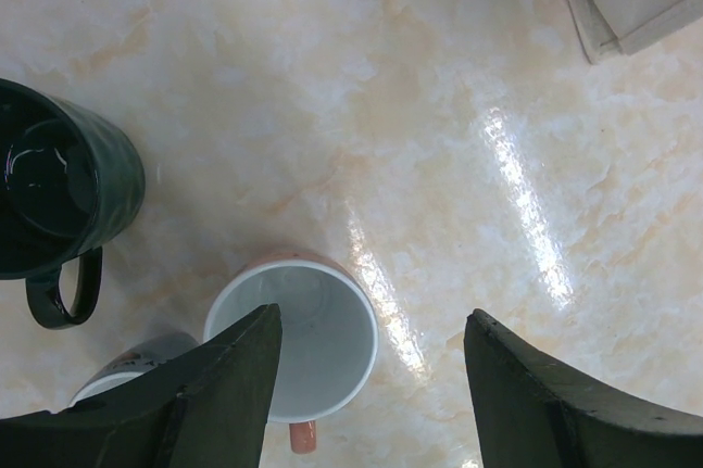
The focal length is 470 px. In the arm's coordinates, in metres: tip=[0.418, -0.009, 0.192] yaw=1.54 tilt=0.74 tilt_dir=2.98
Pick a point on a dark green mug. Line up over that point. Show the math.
Dark green mug: pixel (10, 175)
Spot straight below the gripper: (350, 282)
Gap right in the picture ≈ -0.192 m
Gap up in the picture ≈ 0.052 m
Picture right, in the arm's axes = (cos(yaw), sin(yaw)) = (cos(1.54), sin(1.54)) = (0.031, 1.000)
Picture up, in the arm's axes = (-sin(yaw), cos(yaw)) = (-1.000, 0.031)
Move = gap right * picture right + gap up * picture up = -0.192 * (0.031, 1.000) + 0.052 * (-1.000, 0.031) = (-0.058, -0.190) m
New position = tip + move = (0.418, -0.009) + (-0.058, -0.190) = (0.360, -0.199) m
Distance to move = sqrt((-0.058)^2 + (-0.190)^2) = 0.199 m
Lined up to begin with (within 0.02 m)? 0.199 >= 0.02, so no
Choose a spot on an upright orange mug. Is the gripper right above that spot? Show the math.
Upright orange mug: pixel (297, 338)
Spot straight below the gripper: (350, 282)
Gap right in the picture ≈ -0.027 m
Gap up in the picture ≈ -0.052 m
Picture right, in the arm's axes = (cos(yaw), sin(yaw)) = (cos(1.54), sin(1.54)) = (0.031, 1.000)
Picture up, in the arm's axes = (-sin(yaw), cos(yaw)) = (-1.000, 0.031)
Move = gap right * picture right + gap up * picture up = -0.027 * (0.031, 1.000) + (-0.052) * (-1.000, 0.031) = (0.051, -0.029) m
New position = tip + move = (0.418, -0.009) + (0.051, -0.029) = (0.469, -0.038) m
Distance to move = sqrt(0.051^2 + (-0.029)^2) = 0.059 m
Lined up (within 0.02 m)? 0.059 >= 0.02, so no
